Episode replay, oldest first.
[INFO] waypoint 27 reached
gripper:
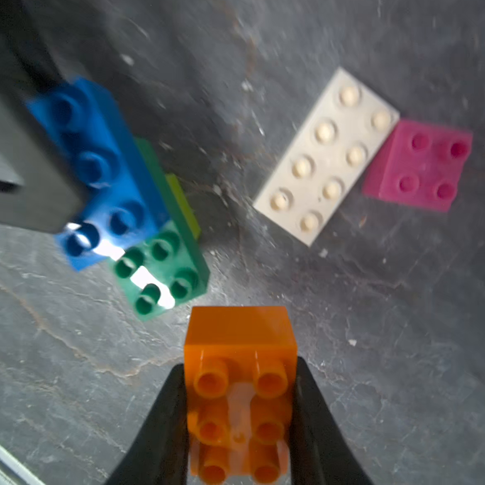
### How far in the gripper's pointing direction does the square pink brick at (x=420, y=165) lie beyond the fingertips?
0.058 metres

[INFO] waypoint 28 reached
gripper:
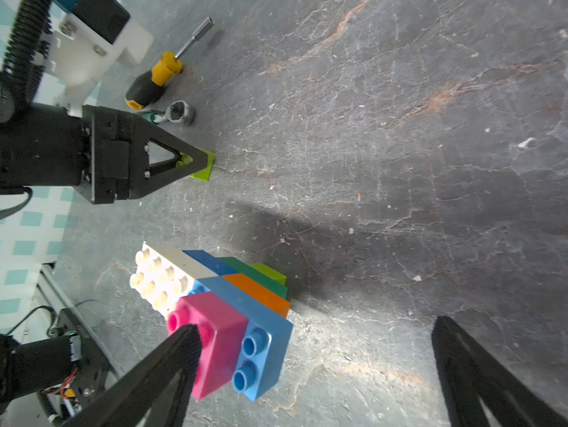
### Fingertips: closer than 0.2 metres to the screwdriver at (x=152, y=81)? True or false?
false

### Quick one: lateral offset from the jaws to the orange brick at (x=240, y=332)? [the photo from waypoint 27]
right 0.002 metres

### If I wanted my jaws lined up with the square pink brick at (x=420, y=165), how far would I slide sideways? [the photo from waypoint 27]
right 0.081 metres

